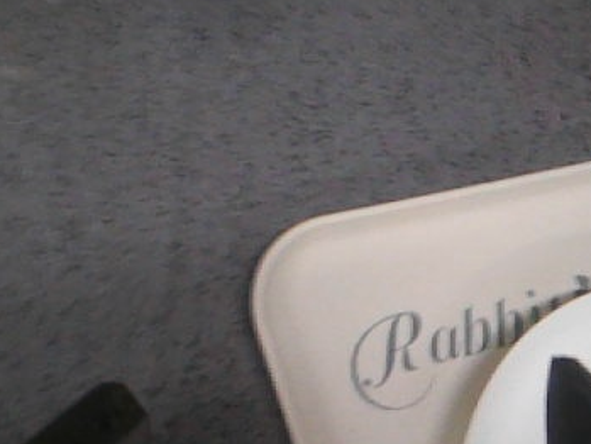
Depth reading at point column 285, row 199? I need it in centimeters. Tell me briefly. About 30.0 cm.
What's the distance between point column 549, row 233 and point column 192, row 360? I need it in centimeters. Tell me briefly. approx 14.1 cm
Estimate depth: point column 508, row 133. I need it in centimeters. Tell me briefly. About 32.9 cm.
Point column 549, row 233 or point column 49, row 343: which one is farther away from the camera? Tell me briefly. It would be point column 549, row 233.
In three-dimensional space, how far apart are point column 7, row 165 and point column 49, row 343? I need it in centimeters. Tell me briefly. I'd say 6.5 cm.
Give me the range from the camera to point column 7, row 165. I need it in centimeters. Tell me briefly. 28.8 cm.
How long would a straight line from point column 525, row 346 to point column 508, row 133 be? I need it in centimeters. Tell me briefly. They're about 9.9 cm apart.
How far back from the lens is point column 192, row 360? I need it in centimeters. Tell me briefly. 27.0 cm from the camera.
